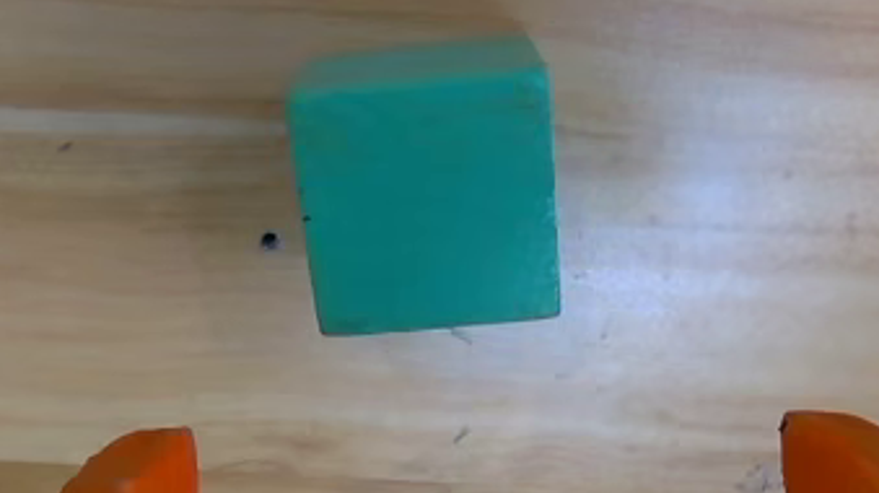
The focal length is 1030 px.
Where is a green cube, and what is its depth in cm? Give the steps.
Pixel: (423, 182)
Opposite edges: (299, 200), (554, 174)
Apparent size = sqrt((554 - 299)^2 + (200 - 174)^2) = 256 px
True size ≈ 4.0 cm
Depth = focal length * true size / apparent size = 1030 * 4.0 / 256 = 16.1 cm
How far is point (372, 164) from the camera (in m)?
0.157
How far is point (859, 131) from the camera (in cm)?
19.5
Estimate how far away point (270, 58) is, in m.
0.190
